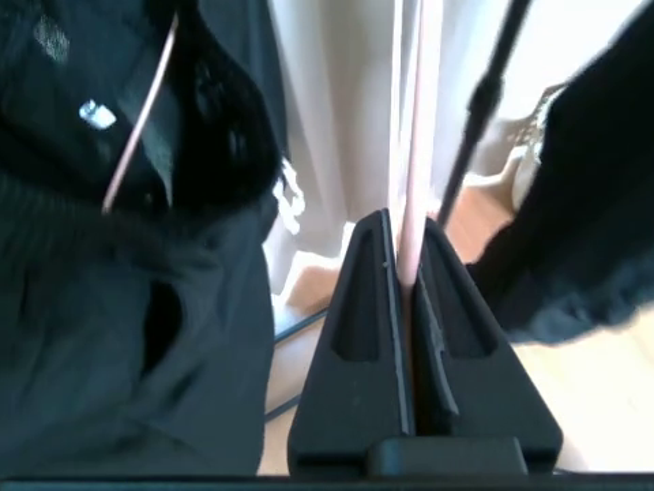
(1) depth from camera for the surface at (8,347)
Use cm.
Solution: That's 21.3 cm.
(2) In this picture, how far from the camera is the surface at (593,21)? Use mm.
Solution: About 875 mm.
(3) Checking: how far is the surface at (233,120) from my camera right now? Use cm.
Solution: Close to 31.8 cm.
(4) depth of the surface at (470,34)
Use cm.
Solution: 78.5 cm or so.
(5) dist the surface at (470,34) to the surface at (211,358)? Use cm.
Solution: 70.3 cm or so.
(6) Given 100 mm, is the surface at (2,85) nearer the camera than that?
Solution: nope
